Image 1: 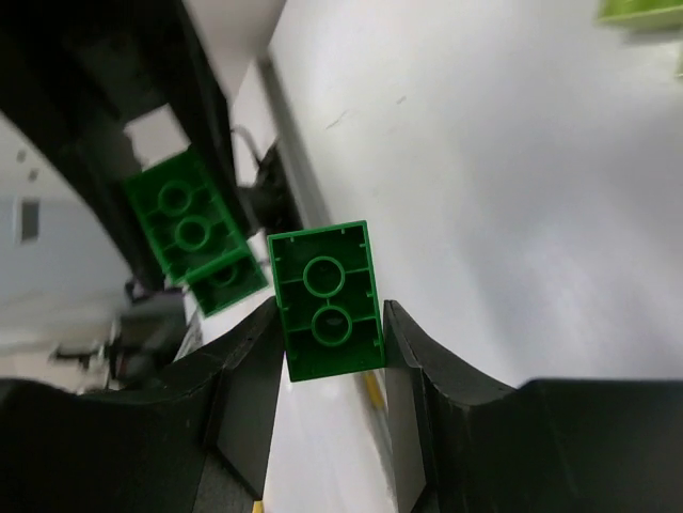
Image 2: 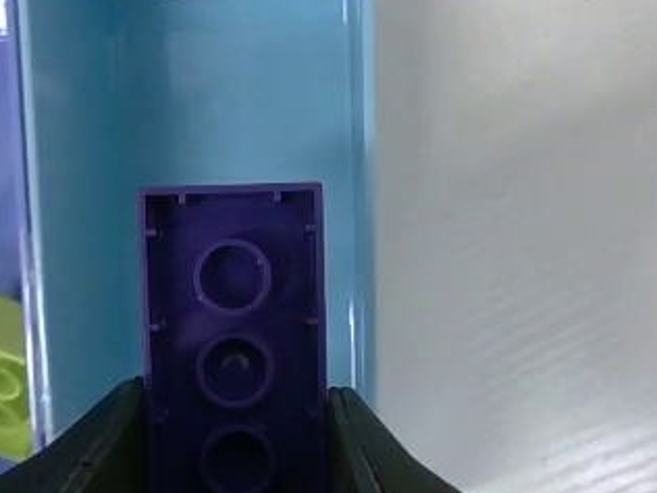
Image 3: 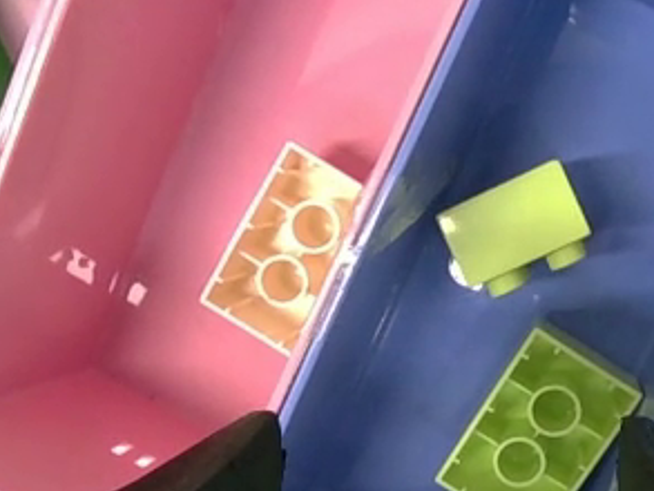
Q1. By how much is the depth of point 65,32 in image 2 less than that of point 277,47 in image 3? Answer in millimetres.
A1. 56 millimeters.

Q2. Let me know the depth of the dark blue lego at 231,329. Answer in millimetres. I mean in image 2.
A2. 138 millimeters.

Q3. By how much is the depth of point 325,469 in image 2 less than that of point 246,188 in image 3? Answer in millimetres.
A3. 113 millimeters.

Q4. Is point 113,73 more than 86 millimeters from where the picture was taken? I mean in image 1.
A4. Yes.

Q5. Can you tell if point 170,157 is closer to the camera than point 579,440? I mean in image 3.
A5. No.

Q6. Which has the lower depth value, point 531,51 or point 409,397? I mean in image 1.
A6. Point 409,397.

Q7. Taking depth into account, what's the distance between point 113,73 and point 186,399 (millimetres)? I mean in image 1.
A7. 159 millimeters.

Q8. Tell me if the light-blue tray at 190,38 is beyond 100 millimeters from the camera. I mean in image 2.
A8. Yes.

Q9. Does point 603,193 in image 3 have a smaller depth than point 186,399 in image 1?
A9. No.

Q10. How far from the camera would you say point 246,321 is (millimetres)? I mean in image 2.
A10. 138 millimeters.

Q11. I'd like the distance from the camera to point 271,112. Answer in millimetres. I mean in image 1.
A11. 640 millimeters.

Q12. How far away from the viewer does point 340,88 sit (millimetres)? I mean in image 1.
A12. 494 millimeters.

